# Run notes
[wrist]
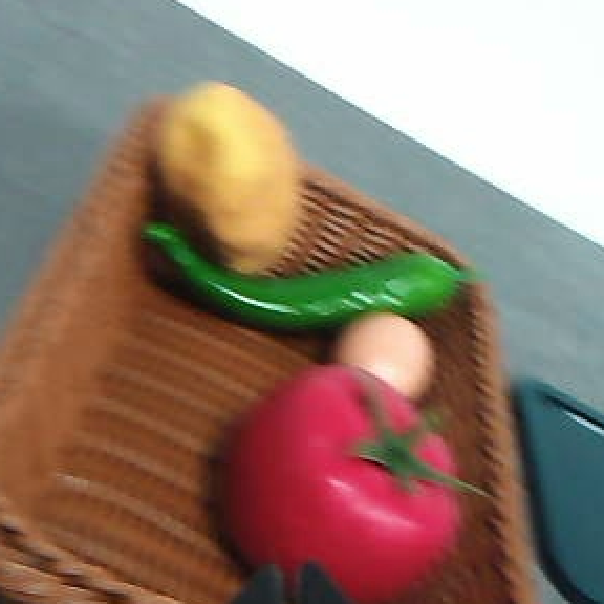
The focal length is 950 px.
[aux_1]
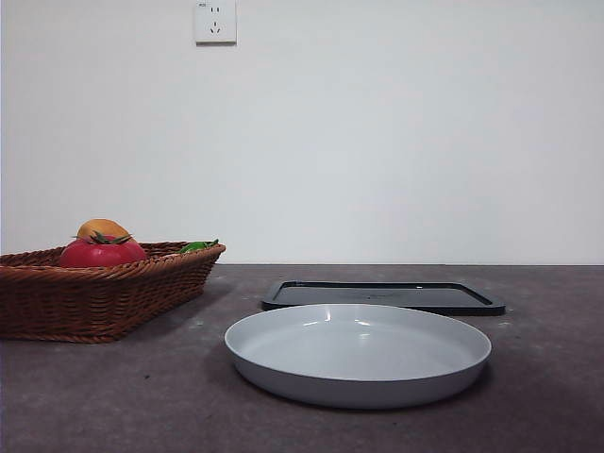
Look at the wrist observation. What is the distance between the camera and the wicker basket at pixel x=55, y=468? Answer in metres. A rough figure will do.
around 0.33 meters
